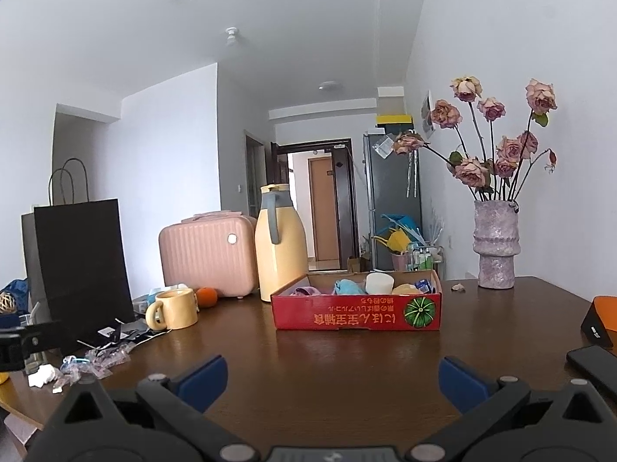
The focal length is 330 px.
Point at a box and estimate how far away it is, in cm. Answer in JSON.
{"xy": [293, 312], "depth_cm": 63.1}
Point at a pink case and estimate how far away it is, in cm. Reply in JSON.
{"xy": [201, 255], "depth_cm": 89.1}
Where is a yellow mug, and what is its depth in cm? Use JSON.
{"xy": [176, 306], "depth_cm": 67.6}
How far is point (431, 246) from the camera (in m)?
2.630
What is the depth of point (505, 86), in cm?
92.5
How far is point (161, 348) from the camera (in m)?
0.570
